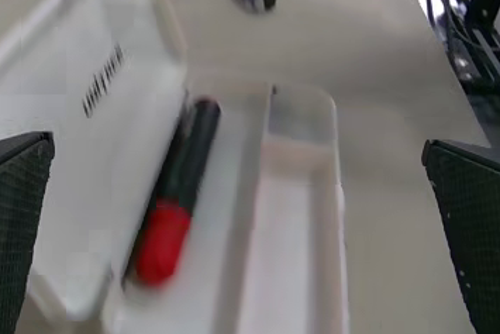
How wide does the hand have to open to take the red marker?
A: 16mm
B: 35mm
A
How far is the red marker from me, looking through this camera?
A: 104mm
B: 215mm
B
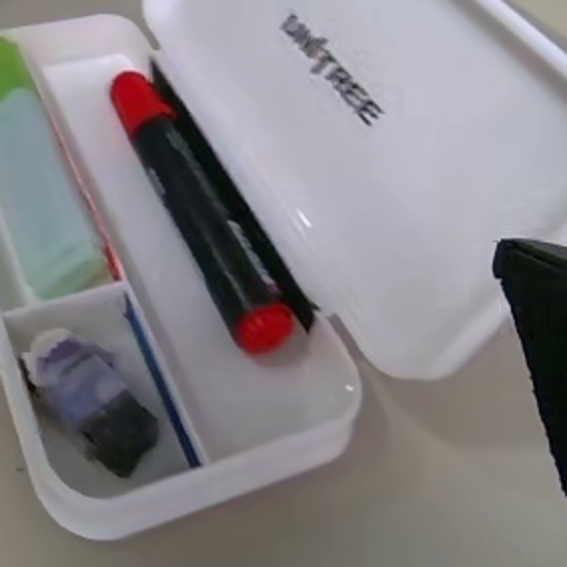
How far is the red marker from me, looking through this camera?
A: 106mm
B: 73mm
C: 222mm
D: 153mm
C
